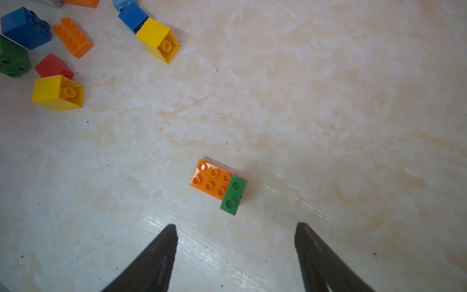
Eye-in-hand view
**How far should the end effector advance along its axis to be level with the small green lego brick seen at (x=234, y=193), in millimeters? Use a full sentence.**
Moving straight along its axis, the tool tip reaches the level of the small green lego brick seen at (x=234, y=193) after 55mm.

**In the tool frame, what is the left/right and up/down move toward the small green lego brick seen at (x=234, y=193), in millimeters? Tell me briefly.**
You'd move 1mm to the left and 22mm down.

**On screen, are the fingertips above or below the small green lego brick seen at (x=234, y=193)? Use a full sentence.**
The fingertips appear below the small green lego brick seen at (x=234, y=193) in the shot.

